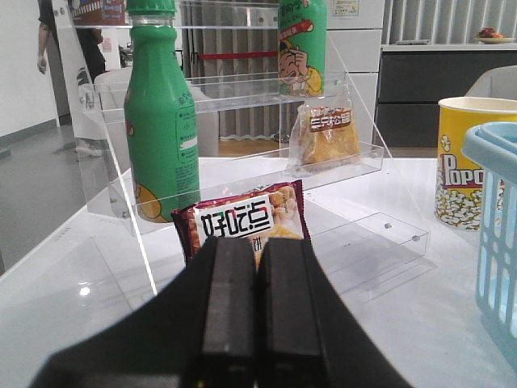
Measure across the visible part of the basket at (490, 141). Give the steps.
Real size ≈ 19.9 cm
Opposite edges: (489, 123), (489, 334)
Size in pixels = 334 - 123 = 211 px
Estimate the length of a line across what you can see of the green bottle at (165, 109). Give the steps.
Real size ≈ 6.1 cm
Opposite edges: (125, 113), (194, 107)
Size in pixels = √((194 - 125)² + (113 - 107)²) = 69 px
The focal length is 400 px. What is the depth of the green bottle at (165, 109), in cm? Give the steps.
Depth = focal length · real size / size in pixels = 400 · 6.1 / 69 = 35.4 cm
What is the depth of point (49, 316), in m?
0.414
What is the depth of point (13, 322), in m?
0.404
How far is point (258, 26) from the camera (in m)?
0.558
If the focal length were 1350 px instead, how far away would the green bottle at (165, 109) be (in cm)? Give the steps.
Depth = focal length · real size / size in pixels = 1350 · 6.1 / 69 = 119.3 cm
